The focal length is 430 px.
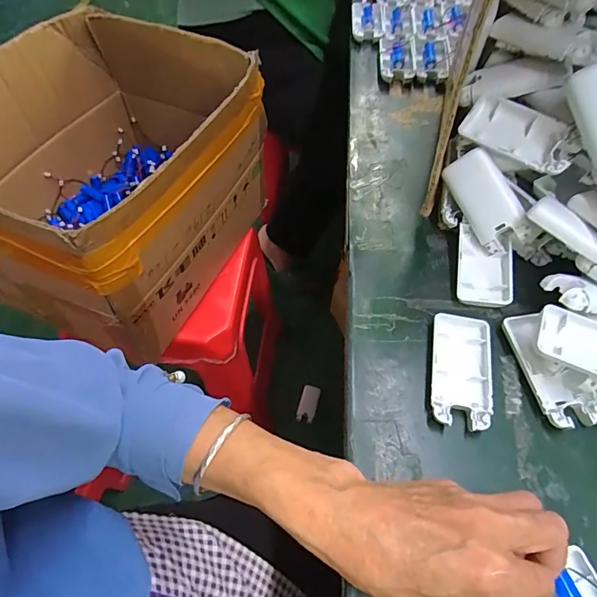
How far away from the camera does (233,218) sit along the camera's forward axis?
66.1 cm

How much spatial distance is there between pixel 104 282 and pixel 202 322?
0.736 ft

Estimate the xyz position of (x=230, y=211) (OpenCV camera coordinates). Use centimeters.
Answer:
(-10.0, -12.8, 63.7)

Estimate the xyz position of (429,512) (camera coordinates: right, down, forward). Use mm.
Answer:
(71, 115, 234)

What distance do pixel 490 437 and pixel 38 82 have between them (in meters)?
0.74

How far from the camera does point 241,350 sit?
2.460ft

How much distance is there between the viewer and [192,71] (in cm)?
64.9

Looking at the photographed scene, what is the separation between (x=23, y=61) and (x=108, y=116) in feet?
0.50

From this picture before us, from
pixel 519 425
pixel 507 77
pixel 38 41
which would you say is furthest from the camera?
pixel 38 41

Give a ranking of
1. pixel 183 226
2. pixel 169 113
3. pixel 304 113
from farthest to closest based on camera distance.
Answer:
pixel 304 113 > pixel 169 113 > pixel 183 226

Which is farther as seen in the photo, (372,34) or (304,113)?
(304,113)

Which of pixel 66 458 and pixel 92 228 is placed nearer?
pixel 66 458

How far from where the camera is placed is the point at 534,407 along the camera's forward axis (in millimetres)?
339

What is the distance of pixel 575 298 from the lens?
331mm

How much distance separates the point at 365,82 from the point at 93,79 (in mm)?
443

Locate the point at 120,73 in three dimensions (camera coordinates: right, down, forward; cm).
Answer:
(-28.8, -36.5, 70.3)

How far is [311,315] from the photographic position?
1.23 meters

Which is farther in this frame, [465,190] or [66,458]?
[465,190]

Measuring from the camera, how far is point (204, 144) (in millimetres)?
483

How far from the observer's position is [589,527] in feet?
0.96

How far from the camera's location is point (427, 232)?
43.1 cm

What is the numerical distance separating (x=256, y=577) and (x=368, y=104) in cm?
53.9

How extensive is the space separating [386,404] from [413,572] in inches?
5.21
